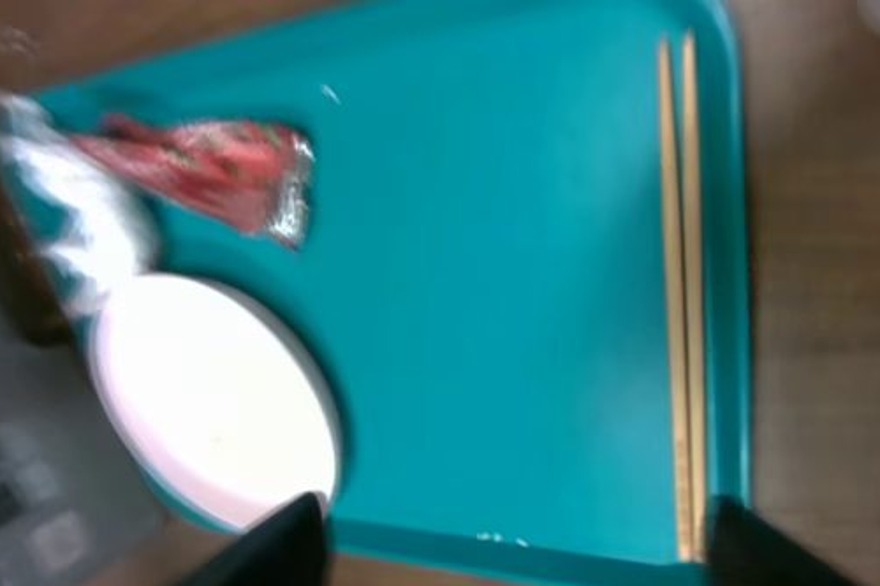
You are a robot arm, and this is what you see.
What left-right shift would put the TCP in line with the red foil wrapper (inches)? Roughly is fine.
6 inches to the left, approximately.

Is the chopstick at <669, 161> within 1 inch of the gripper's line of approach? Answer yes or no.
No.

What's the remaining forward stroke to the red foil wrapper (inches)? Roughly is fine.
I'd say 9 inches.

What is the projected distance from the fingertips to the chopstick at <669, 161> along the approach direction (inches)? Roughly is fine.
Approx. 6 inches.

